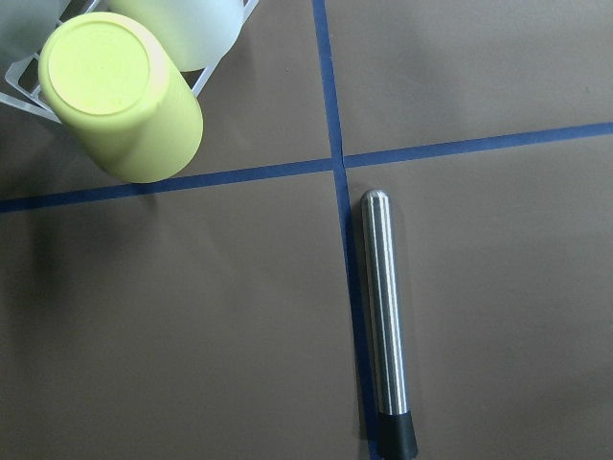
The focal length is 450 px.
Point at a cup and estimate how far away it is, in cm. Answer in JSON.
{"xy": [111, 83], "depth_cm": 20.0}
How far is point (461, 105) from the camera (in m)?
0.35
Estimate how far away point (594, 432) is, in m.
0.36
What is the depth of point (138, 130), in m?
0.21
